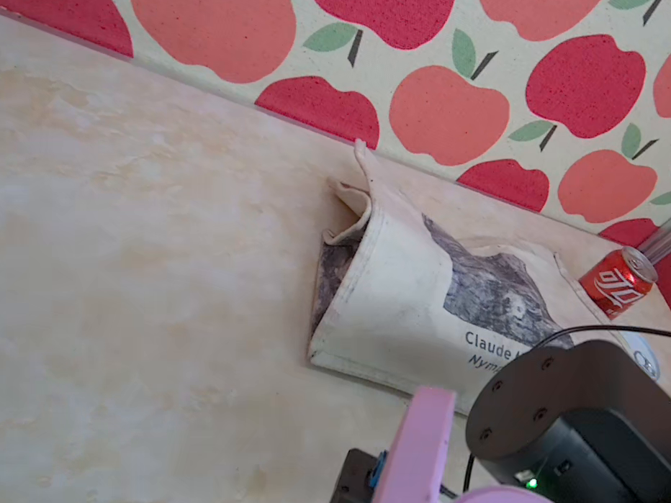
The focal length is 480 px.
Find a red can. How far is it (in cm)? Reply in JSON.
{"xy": [616, 283], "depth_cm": 60.4}
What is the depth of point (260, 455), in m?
0.37
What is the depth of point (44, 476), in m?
0.30
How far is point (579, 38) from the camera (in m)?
0.66
